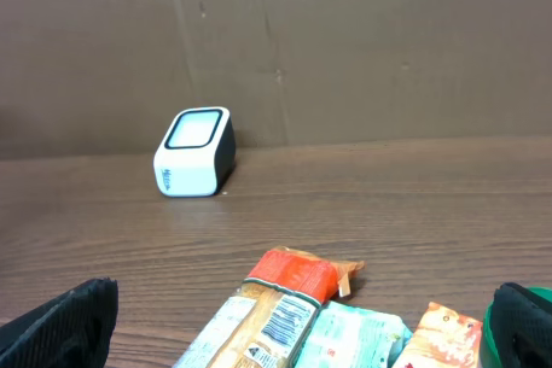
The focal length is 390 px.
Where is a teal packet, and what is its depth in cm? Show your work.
Position in the image: (359, 338)
Endpoints: (307, 337), (396, 357)
Size in the image = sqrt((396 - 307)^2 + (357 - 337)^2) = 91 px
Actual size ≈ 6.4 cm
Depth = focal length * actual size / size in the image = 390 * 6.4 / 91 = 27.4 cm
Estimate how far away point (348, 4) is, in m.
0.55
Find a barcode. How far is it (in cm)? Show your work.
Position in the image: (291, 315)
Endpoints: (275, 343), (301, 299)
Size in the image = sqrt((301 - 275)^2 + (343 - 299)^2) = 51 px
Actual size ≈ 3.7 cm
Depth = focal length * actual size / size in the image = 390 * 3.7 / 51 = 28.3 cm
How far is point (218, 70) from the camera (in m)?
0.63
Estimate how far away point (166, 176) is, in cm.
53.5
